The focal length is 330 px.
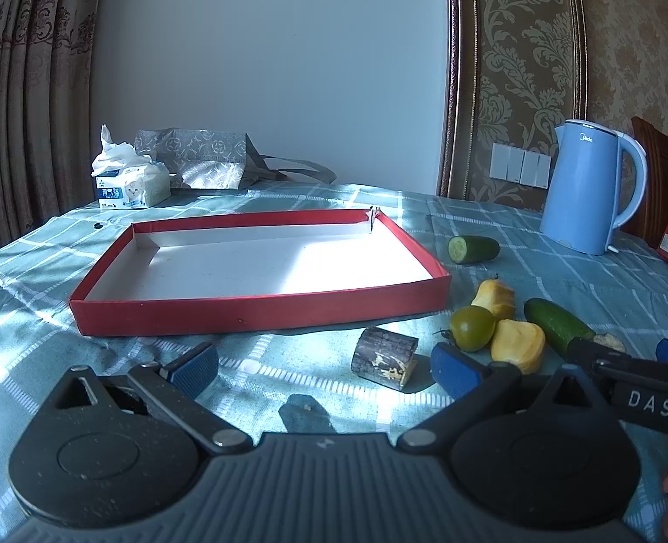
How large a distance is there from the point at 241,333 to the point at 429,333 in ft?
0.487

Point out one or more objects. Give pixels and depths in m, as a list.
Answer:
- tissue pack [129, 184]: 0.500 m
- grey paper bag [201, 158]: 0.608 m
- shallow red tray [257, 314]: 0.233 m

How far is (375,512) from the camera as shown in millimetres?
41

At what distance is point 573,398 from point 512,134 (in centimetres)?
81.2

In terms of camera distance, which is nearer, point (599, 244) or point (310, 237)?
point (310, 237)

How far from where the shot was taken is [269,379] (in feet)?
0.645

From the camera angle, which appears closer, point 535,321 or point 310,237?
point 535,321

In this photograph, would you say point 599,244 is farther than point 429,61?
No

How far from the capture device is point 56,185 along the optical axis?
0.789 meters

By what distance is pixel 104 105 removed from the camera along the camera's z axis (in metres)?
0.879

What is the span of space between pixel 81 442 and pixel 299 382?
6.26 inches

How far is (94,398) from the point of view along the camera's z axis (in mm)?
64

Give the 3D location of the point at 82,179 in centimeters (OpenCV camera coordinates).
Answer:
(-98.3, -35.7, 95.1)

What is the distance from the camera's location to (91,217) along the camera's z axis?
47.7 cm

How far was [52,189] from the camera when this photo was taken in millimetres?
742

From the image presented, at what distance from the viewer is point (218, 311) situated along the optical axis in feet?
0.732

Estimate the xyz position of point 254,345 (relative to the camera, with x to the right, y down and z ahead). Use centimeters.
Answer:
(-5.8, 5.4, 22.7)

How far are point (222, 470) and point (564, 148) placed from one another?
657 millimetres
